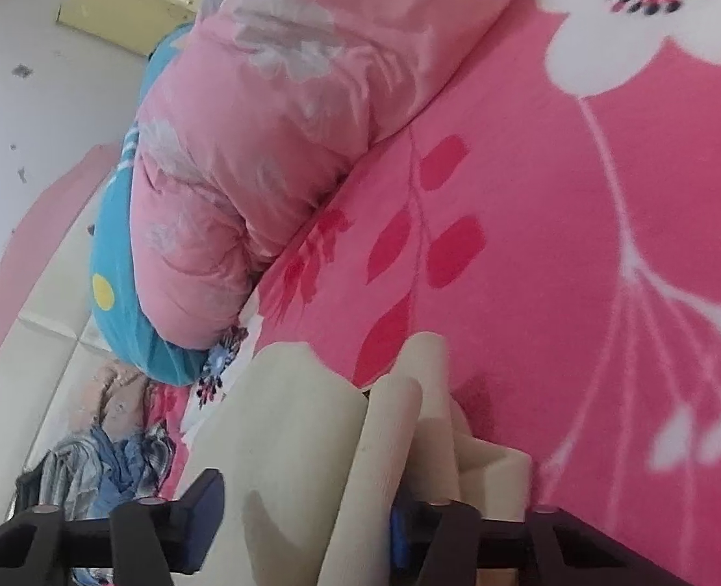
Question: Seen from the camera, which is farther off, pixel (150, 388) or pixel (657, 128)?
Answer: pixel (150, 388)

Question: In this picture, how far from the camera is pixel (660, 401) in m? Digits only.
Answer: 0.117

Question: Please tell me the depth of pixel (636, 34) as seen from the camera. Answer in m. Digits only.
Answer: 0.196

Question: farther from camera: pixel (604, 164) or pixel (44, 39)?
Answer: pixel (44, 39)

